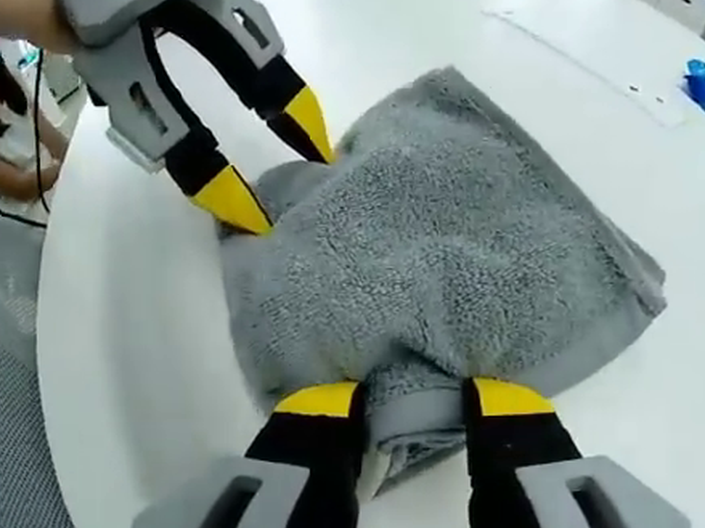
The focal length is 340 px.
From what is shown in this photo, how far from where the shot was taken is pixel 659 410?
0.333 ft

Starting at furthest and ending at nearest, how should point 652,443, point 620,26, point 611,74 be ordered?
point 620,26 > point 611,74 > point 652,443

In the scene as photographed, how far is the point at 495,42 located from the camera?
26.8cm

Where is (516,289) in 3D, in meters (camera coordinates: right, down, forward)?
(0.063, 0.011, 0.122)

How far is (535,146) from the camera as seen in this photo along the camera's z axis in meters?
0.150

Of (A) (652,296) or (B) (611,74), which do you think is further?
(B) (611,74)

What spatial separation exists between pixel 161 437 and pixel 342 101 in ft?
0.817

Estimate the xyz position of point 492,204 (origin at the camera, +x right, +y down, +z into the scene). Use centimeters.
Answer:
(6.4, -2.7, 14.4)

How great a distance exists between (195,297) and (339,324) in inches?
3.54

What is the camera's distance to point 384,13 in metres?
0.327

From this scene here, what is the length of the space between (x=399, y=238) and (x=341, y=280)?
31mm

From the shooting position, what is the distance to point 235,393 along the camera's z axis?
14.3 centimetres

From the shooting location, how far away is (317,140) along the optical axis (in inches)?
6.88

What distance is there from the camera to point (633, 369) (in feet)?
0.378

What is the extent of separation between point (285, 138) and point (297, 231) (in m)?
0.062

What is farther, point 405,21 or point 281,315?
point 405,21

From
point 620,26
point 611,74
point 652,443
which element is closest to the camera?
point 652,443

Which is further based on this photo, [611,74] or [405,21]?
[405,21]

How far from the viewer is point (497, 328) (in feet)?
0.387

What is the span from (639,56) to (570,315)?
422 mm

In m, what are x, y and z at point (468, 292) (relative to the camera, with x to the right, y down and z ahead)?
(0.044, 0.012, 0.125)

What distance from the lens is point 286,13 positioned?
14.51 inches
